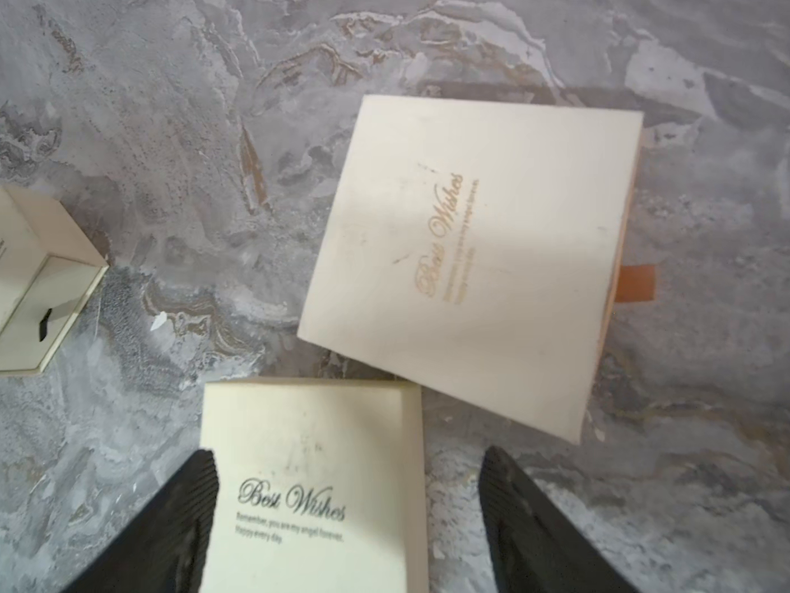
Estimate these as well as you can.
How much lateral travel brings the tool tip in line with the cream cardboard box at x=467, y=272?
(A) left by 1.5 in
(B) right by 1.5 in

B

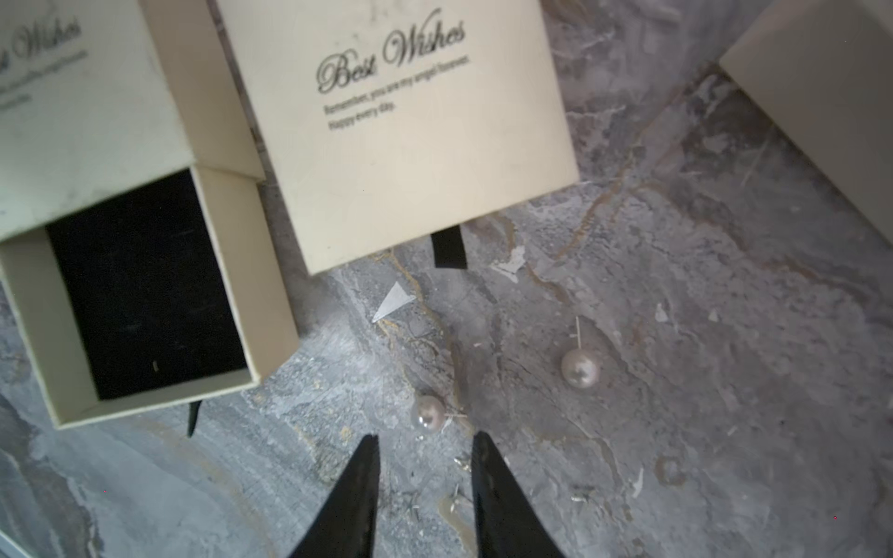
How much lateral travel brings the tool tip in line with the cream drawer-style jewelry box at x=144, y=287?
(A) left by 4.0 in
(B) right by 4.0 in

A

